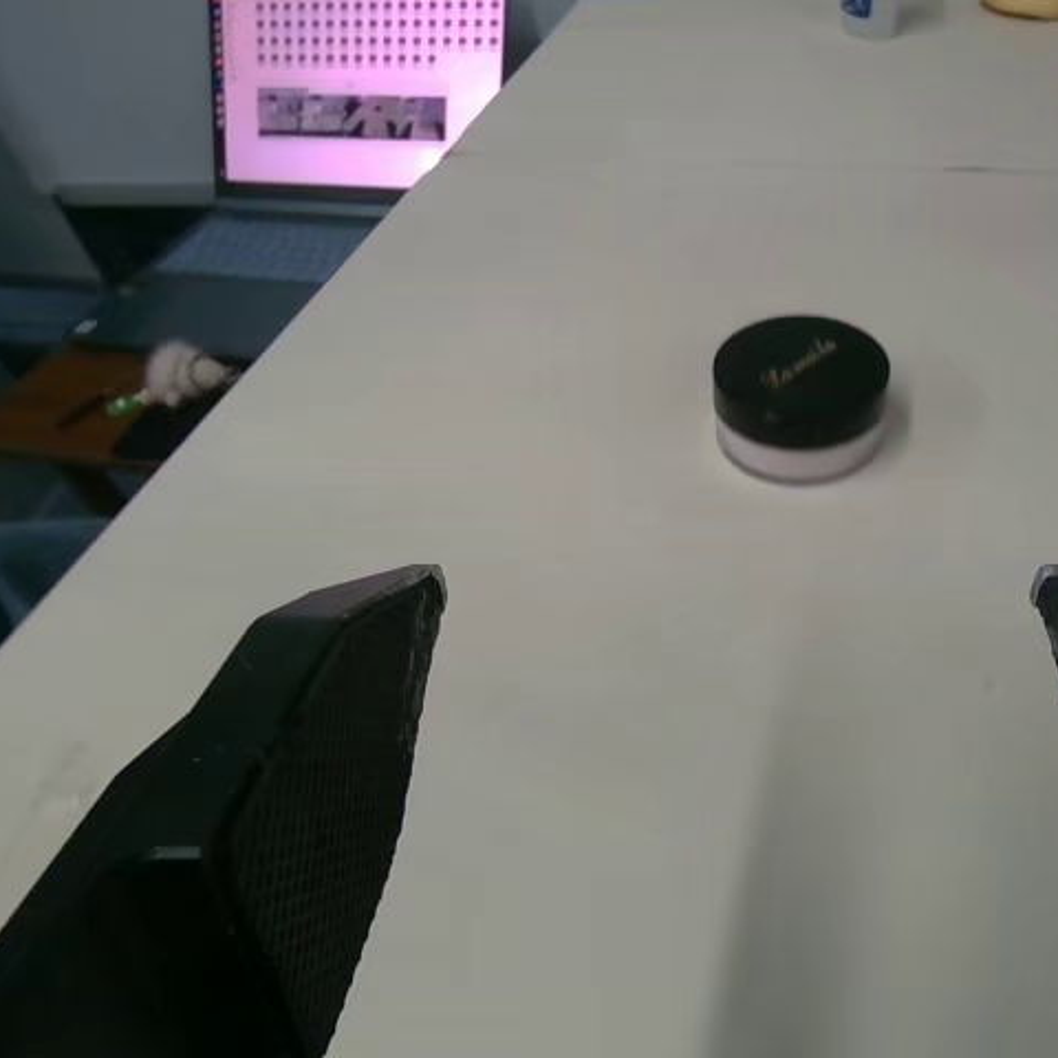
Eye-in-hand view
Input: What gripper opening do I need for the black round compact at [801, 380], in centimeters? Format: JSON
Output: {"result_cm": 5.1}
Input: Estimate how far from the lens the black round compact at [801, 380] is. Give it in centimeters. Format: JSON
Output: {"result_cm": 26.8}
